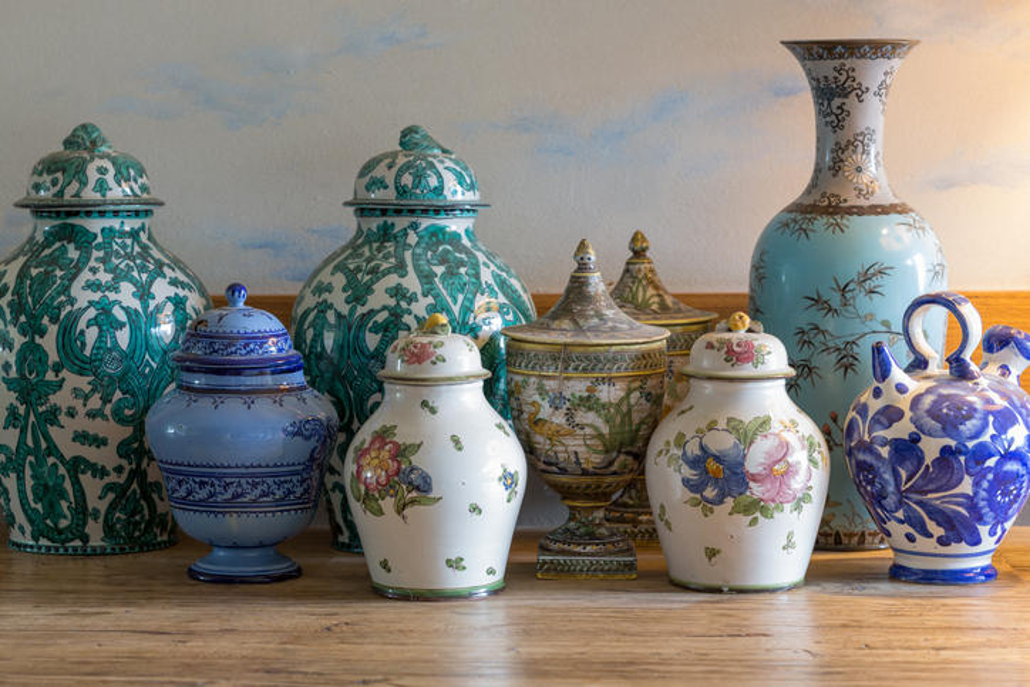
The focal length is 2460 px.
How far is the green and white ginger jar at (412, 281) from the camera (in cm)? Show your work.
Edge pixels: (420, 127), (343, 550)
Real span ≈ 36.3 cm
Span in the image = √((420 − 343)² + (550 − 127)²) = 430 px
Depth = focal length × real span ÷ span in the image = 2460 × 36.3 ÷ 430 = 207.7 cm
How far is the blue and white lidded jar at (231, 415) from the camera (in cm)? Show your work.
Edge pixels: (268, 312), (197, 579)
Real span ≈ 22.2 cm
Span in the image = √((268 − 197)² + (579 − 312)²) = 276 px
Depth = focal length × real span ÷ span in the image = 2460 × 22.2 ÷ 276 = 197.9 cm
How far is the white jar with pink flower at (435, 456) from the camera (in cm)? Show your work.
Edge pixels: (435, 313), (435, 599)
Real span ≈ 22.5 cm
Span in the image = 599 − 313 = 286 px
Depth = focal length × real span ÷ span in the image = 2460 × 22.5 ÷ 286 = 193.5 cm
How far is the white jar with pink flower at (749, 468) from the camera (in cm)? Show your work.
Edge pixels: (737, 312), (737, 591)
Real span ≈ 22.0 cm
Span in the image = 591 − 312 = 279 px
Depth = focal length × real span ÷ span in the image = 2460 × 22.0 ÷ 279 = 194.0 cm
